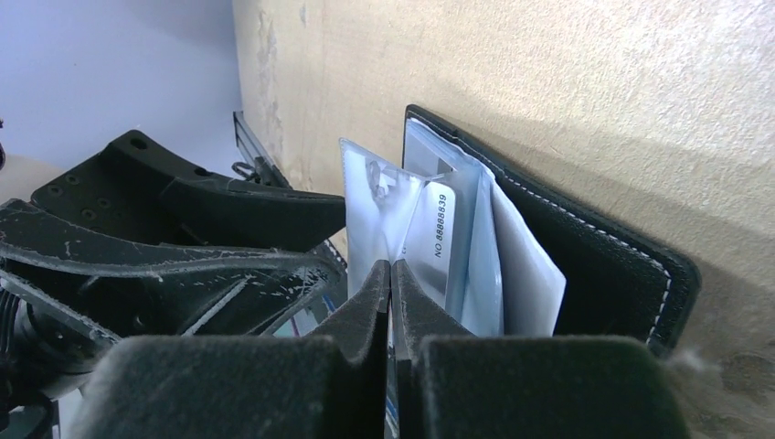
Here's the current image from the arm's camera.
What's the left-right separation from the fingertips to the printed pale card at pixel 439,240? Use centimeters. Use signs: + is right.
1.7
